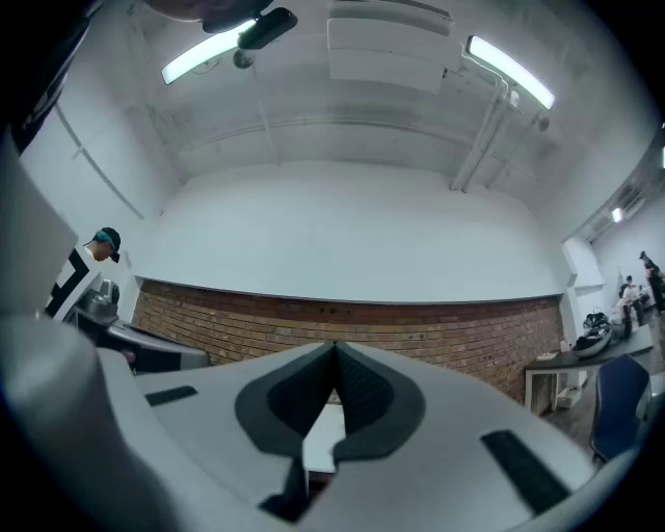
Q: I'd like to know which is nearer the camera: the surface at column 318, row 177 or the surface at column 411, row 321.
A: surface at column 411, row 321
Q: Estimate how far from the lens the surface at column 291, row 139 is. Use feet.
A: 5.1
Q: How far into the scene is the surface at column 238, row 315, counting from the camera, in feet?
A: 3.6
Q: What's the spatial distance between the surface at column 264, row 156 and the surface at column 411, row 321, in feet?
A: 8.2
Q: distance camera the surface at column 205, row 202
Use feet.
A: 5.1
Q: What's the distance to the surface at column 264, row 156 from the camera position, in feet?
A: 5.7
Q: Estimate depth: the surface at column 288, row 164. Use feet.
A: 5.9
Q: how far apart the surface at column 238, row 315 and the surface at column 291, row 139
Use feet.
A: 6.5
